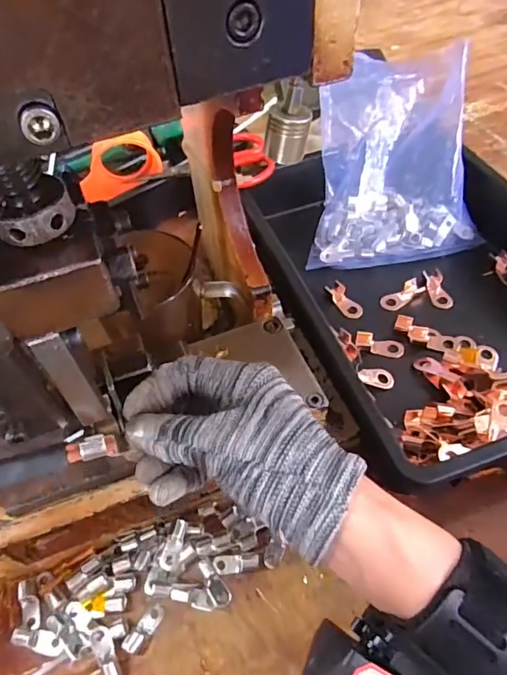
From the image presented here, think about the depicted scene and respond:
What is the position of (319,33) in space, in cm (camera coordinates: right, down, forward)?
(2.1, -9.5, 15.6)

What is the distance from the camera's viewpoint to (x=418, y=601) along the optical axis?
20.5 cm

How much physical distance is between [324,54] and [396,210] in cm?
38.9

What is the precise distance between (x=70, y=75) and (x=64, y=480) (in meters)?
0.219

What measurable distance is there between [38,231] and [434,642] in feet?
0.733

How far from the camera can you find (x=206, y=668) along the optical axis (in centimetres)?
30.2

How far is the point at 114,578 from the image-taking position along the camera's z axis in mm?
331

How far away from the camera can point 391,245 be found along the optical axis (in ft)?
1.645

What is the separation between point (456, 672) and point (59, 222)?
0.236 metres

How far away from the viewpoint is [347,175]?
1.724 ft

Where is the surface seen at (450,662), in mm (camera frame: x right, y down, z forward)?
(80, 133, 200)

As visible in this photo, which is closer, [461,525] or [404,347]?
[461,525]

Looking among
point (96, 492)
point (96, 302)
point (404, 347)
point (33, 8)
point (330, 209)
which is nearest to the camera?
point (33, 8)

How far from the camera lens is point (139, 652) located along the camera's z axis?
0.308m

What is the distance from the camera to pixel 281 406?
9.08 inches

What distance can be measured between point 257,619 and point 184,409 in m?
0.158

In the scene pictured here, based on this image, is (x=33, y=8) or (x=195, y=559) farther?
(x=195, y=559)

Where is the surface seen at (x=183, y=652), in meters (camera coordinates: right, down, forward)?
(-0.045, 0.201, 0.308)

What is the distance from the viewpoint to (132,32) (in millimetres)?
137

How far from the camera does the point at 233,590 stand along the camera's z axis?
32.9 centimetres

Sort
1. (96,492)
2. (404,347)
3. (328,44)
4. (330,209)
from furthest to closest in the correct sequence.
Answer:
(330,209), (404,347), (96,492), (328,44)

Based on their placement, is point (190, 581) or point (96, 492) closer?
point (96, 492)

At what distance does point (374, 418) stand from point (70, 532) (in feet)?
0.746
